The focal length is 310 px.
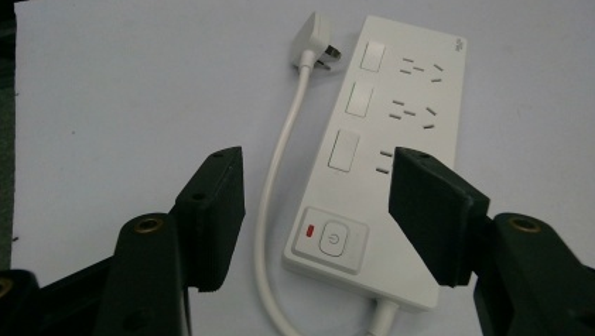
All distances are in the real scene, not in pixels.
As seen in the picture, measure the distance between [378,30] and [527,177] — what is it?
160mm

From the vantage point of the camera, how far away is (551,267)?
5.9 cm

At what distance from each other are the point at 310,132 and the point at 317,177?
5.6 cm

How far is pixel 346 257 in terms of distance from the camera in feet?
0.55

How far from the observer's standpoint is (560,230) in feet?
0.66

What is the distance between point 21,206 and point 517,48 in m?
0.42

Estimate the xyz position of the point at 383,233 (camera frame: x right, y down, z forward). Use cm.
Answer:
(4.9, 3.7, 17.4)

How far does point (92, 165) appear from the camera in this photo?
21.8 cm

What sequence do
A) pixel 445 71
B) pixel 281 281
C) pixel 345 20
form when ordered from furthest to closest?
1. pixel 345 20
2. pixel 445 71
3. pixel 281 281

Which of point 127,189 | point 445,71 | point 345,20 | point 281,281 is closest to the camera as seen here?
point 281,281

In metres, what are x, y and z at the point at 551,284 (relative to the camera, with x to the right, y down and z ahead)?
(0.046, 0.021, 0.055)

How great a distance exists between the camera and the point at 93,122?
234mm

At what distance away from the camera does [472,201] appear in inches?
2.89

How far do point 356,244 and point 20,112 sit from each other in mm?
272

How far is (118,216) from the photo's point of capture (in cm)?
20.1

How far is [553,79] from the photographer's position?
0.861 ft

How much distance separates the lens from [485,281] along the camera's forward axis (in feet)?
0.23

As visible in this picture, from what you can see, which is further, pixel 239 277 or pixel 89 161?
pixel 89 161

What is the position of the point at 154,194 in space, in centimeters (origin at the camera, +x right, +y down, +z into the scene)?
(-9.8, 1.8, 20.9)

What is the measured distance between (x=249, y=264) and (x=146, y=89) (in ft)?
0.55

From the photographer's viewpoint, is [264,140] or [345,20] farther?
[345,20]

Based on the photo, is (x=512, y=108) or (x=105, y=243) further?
(x=512, y=108)

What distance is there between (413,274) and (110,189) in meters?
0.20
